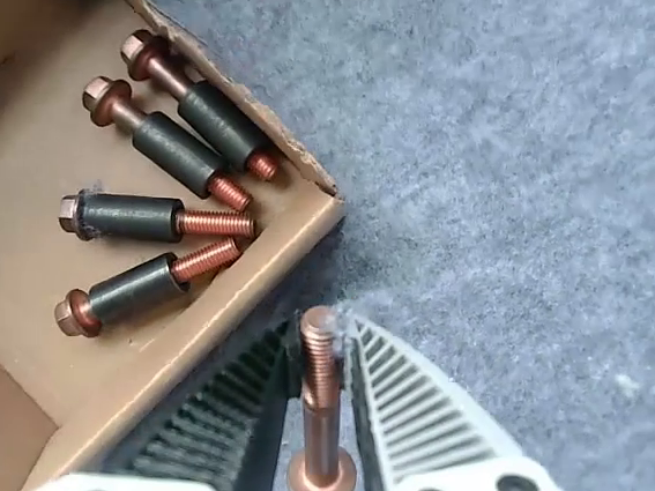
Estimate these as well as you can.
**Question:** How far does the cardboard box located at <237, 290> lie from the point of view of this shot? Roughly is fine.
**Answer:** About 0.16 metres.

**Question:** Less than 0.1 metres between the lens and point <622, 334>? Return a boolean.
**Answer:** False

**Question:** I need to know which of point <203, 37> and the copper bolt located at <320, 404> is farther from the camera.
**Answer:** Point <203, 37>.

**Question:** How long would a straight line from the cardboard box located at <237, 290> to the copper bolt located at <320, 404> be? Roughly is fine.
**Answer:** About 0.06 metres.

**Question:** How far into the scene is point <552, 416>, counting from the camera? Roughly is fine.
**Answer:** About 0.20 metres.

